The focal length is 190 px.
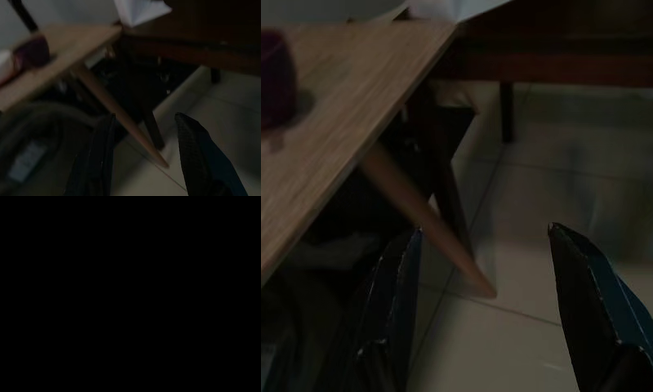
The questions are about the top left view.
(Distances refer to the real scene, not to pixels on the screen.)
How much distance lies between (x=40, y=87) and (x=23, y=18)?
0.53 m

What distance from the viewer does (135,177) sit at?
898 mm

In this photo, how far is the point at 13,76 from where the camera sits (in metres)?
0.49

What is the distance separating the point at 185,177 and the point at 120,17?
54.7 cm

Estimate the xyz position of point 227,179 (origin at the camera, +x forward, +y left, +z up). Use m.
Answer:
(0.067, -0.034, -0.028)

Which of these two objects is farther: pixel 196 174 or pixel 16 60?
pixel 16 60

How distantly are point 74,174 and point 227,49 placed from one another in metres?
0.34

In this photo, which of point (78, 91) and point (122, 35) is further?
point (78, 91)

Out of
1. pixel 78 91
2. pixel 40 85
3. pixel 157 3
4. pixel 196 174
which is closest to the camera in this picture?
pixel 196 174

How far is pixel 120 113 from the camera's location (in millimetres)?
656

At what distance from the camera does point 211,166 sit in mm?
70

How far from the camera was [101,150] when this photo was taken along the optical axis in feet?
0.24

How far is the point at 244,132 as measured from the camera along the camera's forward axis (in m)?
0.91

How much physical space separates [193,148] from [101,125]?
42 mm

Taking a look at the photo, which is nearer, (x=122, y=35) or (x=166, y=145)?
(x=122, y=35)

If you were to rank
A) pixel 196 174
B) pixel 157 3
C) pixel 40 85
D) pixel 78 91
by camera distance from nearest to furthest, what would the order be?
pixel 196 174 < pixel 40 85 < pixel 157 3 < pixel 78 91

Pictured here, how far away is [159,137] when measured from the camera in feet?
3.08

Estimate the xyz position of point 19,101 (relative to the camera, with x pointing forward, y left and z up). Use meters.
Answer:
(0.408, 0.243, -0.008)

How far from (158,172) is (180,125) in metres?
0.85

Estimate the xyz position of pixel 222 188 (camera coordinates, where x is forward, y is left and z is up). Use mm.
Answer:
(65, -31, -31)

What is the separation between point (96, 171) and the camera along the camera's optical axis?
6.7 centimetres

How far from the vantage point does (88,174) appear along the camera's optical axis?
0.07 metres
